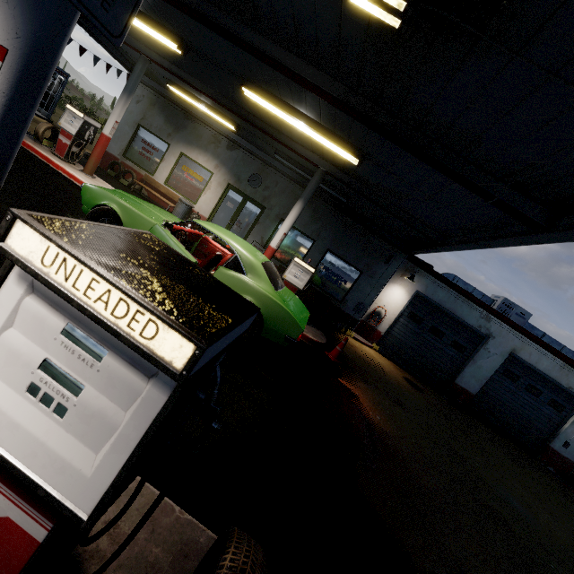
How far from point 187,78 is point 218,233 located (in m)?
5.83

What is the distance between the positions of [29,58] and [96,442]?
1308 mm

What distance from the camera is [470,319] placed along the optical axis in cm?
1209

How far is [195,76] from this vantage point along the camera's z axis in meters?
7.98

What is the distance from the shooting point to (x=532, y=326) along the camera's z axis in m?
12.9

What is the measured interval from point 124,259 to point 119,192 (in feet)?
19.9

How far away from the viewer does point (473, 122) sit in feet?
10.7

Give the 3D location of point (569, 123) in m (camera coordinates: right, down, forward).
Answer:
(2.53, -1.47, 2.57)

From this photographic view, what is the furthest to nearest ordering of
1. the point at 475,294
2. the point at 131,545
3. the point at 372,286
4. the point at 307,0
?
1. the point at 475,294
2. the point at 372,286
3. the point at 307,0
4. the point at 131,545

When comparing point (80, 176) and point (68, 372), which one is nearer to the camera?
point (68, 372)

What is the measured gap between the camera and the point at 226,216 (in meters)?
12.4

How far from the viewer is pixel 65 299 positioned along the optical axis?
80 cm

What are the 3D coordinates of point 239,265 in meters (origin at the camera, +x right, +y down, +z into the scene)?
(-0.87, -0.40, 5.18)

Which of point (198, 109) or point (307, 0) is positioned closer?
point (307, 0)

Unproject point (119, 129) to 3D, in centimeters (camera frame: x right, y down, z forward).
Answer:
(-734, -690, 1259)

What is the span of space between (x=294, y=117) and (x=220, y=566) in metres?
6.73

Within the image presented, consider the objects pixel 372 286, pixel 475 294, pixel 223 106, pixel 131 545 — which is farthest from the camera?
pixel 475 294

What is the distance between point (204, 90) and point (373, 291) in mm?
8921

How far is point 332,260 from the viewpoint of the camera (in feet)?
38.9

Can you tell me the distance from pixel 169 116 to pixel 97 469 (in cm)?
1447

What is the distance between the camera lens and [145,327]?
0.79 meters

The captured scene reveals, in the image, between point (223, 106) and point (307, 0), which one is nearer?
point (307, 0)

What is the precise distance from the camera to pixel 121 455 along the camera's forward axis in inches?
34.1
